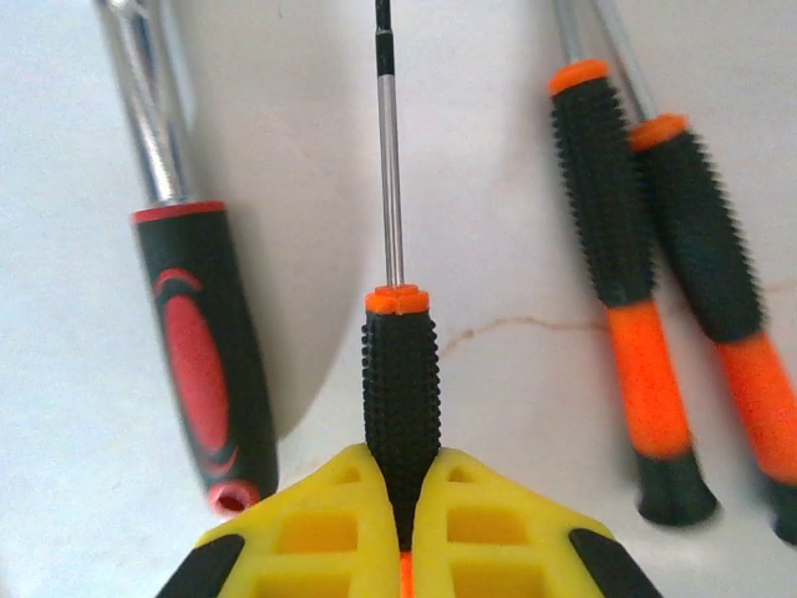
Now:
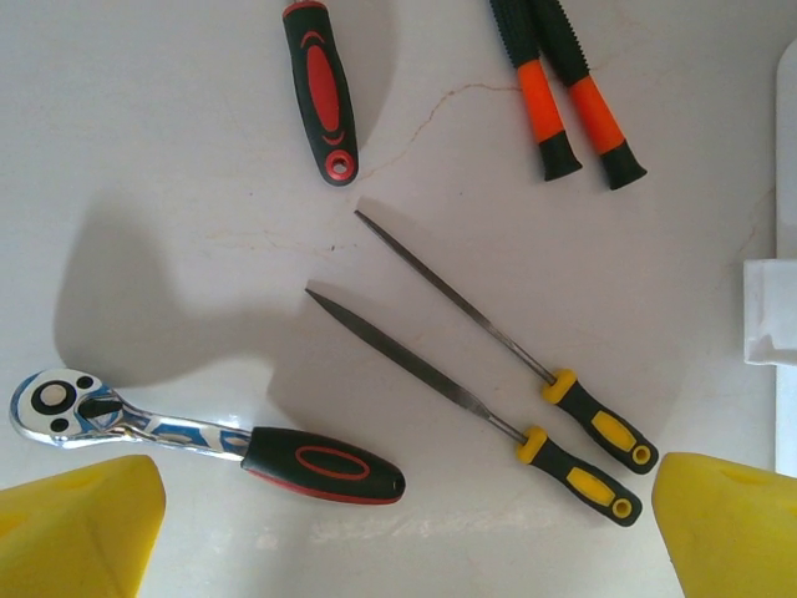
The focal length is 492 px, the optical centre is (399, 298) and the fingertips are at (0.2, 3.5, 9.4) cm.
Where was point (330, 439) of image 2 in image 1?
out of view
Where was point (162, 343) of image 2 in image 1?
out of view
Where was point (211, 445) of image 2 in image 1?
out of view
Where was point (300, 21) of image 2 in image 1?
[157, 247]
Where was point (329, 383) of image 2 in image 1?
out of view
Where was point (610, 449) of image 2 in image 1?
out of view
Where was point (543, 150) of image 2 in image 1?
[646, 466]
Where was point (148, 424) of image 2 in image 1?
out of view
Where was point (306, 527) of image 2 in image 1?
out of view
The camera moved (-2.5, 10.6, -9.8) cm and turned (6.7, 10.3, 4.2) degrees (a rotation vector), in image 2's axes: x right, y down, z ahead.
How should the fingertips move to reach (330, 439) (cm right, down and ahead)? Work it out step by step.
In image 1: out of view, so can't triangulate
Depth ≈ 19.8 cm
Right of the camera = (x - centre x) * depth / focal length = (330 - 399) * 19.8 / 492 = -2.8 cm
Down from the camera = (y - centre y) * depth / focal length = (439 - 298) * 19.8 / 492 = 5.7 cm
Offset = (right, down, depth) - fingertips = (-2.8, 5.7, 19.8) - (0.2, 3.5, 9.4) = (-3.0, 2.2, 10.4) cm
Between the fingers? no
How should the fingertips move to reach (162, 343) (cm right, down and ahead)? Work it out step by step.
In image 1: out of view, so can't triangulate
Depth ≈ 19.4 cm
Right of the camera = (x - centre x) * depth / focal length = (162 - 399) * 19.4 / 492 = -9.3 cm
Down from the camera = (y - centre y) * depth / focal length = (343 - 298) * 19.4 / 492 = 1.8 cm
Offset = (right, down, depth) - fingertips = (-9.3, 1.8, 19.4) - (0.2, 3.5, 9.4) = (-9.5, -1.7, 10.0) cm
Between the fingers? no
